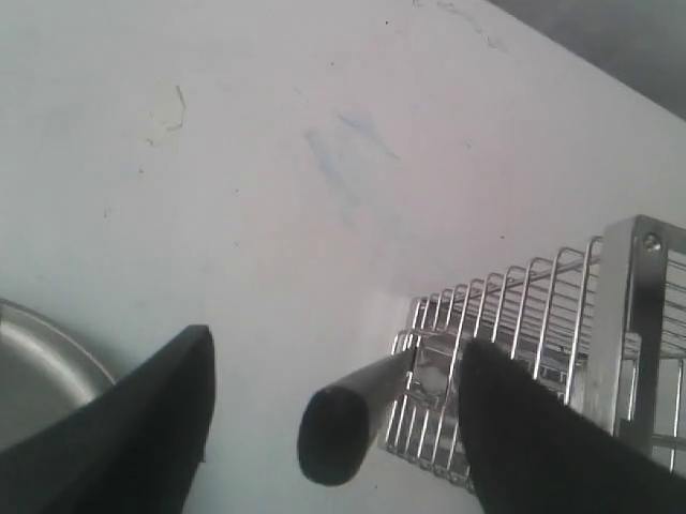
How far is the spot at pixel (463, 152) from where the picture was taken?

39.9cm

How far is the spot at pixel (286, 152) from where the picture was taken?

36.6cm

How far is the spot at pixel (213, 99) from where the picture was taken?

36.5cm

How far is the handle seen at (342, 428) from where the picture was taken?

12.2cm

How far is the spot at pixel (426, 19) from where the picture was taken?

42.6cm

How far is the spot at pixel (442, 73) from where the picture was taken?

41.5cm

From this vantage point, how far off is the spot at pixel (306, 303)?

33.9cm

How far does the spot at pixel (427, 383) lie from the point of view of this shot?

33.6cm

